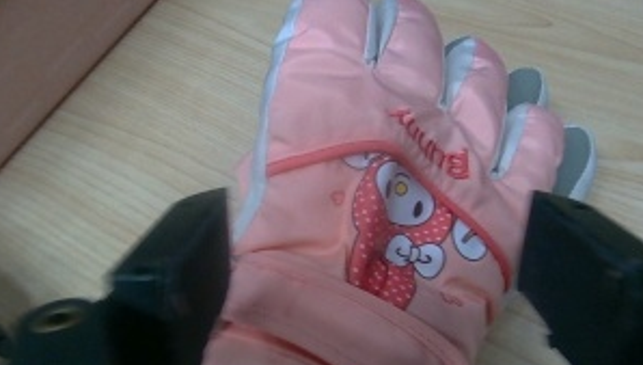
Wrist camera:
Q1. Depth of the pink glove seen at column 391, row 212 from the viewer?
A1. about 132 millimetres

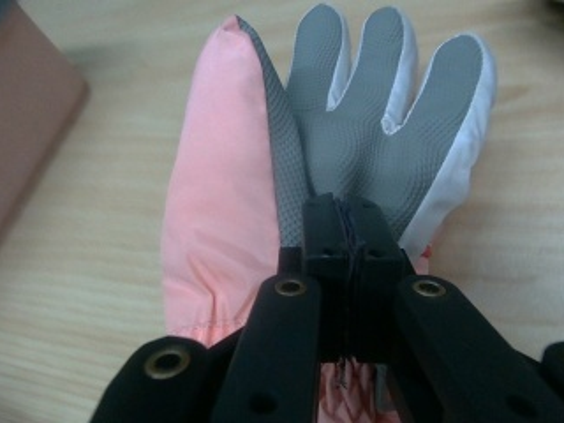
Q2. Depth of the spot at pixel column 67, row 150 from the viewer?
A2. about 284 millimetres

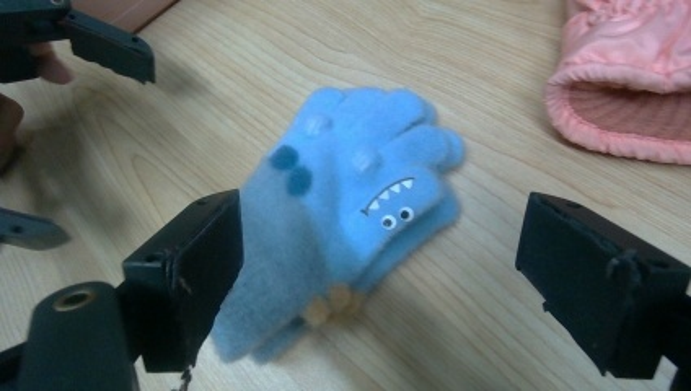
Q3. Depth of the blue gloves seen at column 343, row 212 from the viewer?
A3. about 153 millimetres

